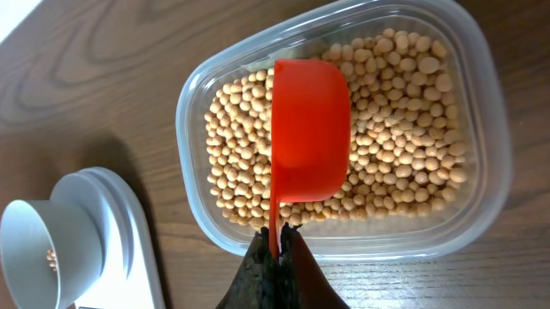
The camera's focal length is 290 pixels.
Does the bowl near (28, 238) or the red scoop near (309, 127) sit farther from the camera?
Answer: In terms of distance to the camera, between the bowl near (28, 238) and the red scoop near (309, 127) the larger belongs to the bowl.
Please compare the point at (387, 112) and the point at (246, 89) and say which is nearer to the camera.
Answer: In this photo, of the point at (387, 112) and the point at (246, 89), the one closer to the camera is the point at (387, 112).
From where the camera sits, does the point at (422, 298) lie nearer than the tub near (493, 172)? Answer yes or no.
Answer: No
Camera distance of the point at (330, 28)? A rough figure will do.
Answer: In this image, the depth of the point at (330, 28) is roughly 14 centimeters.
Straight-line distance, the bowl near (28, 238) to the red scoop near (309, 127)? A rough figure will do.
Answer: The straight-line distance between the bowl near (28, 238) and the red scoop near (309, 127) is 36 centimeters.
